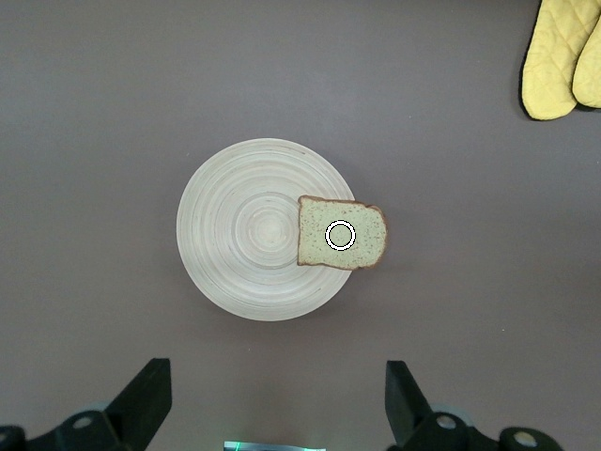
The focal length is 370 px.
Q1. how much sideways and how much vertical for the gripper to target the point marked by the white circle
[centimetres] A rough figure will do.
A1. 7 right; 2 up

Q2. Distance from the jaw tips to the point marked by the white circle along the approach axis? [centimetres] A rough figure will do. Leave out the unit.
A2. 41

